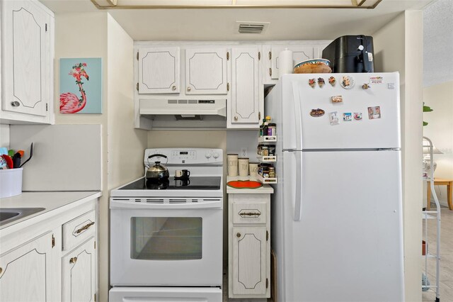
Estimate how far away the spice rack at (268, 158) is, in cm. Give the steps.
Endpoints: (267, 135), (266, 184)
Physical size: about 36.2 cm
Apparent size = sqrt((267 - 266)^2 + (184 - 135)^2) = 49 px
Focal length: about 250 px
Distance from the camera = focal length * physical size / apparent size = 250 * 36.2 / 49 = 184.7 cm
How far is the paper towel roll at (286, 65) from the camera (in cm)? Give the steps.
Endpoints: (287, 48), (278, 78)
Physical size: about 24.8 cm
Apparent size = sqrt((287 - 278)^2 + (78 - 48)^2) = 31 px
Distance from the camera = focal length * physical size / apparent size = 250 * 24.8 / 31 = 200.0 cm
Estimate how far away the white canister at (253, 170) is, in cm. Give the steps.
Endpoints: (253, 162), (253, 176)
Physical size: about 13.3 cm
Apparent size = 176 - 162 = 14 px
Distance from the camera = focal length * physical size / apparent size = 250 * 13.3 / 14 = 237.5 cm
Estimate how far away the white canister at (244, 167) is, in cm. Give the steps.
Endpoints: (243, 157), (243, 176)
Physical size: about 18.0 cm
Apparent size = 176 - 157 = 19 px
Distance from the camera = focal length * physical size / apparent size = 250 * 18.0 / 19 = 236.8 cm
